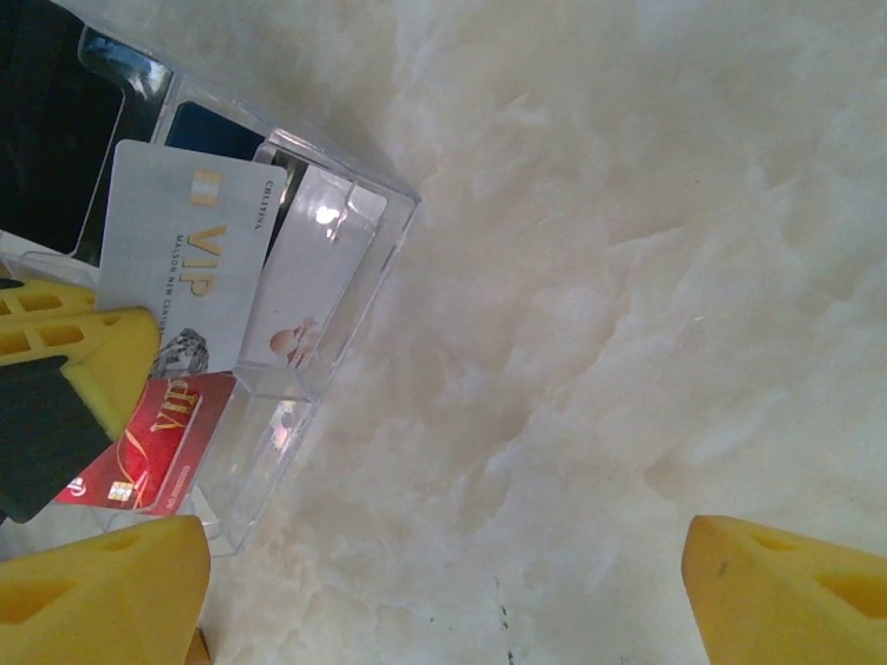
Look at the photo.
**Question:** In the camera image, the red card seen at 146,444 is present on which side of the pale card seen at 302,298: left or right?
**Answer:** left

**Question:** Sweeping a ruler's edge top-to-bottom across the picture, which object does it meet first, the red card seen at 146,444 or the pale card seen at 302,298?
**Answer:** the pale card

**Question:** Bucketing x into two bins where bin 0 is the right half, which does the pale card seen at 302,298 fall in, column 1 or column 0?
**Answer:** column 1

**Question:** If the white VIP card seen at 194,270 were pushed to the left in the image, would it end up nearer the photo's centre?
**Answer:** no

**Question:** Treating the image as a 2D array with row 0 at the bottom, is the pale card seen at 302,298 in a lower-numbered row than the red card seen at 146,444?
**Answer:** no

